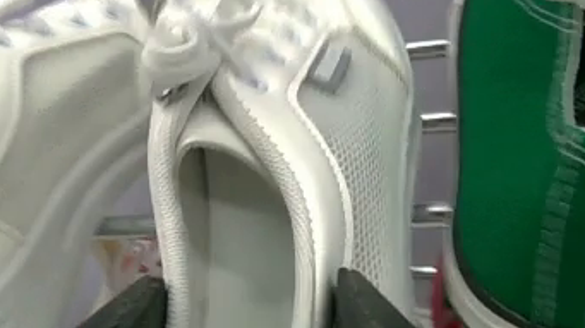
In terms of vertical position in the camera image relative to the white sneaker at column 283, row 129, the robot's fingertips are further down.
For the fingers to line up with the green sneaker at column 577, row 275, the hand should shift 7.1 centimetres right.
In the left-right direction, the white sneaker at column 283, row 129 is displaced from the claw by 0.7 centimetres right.
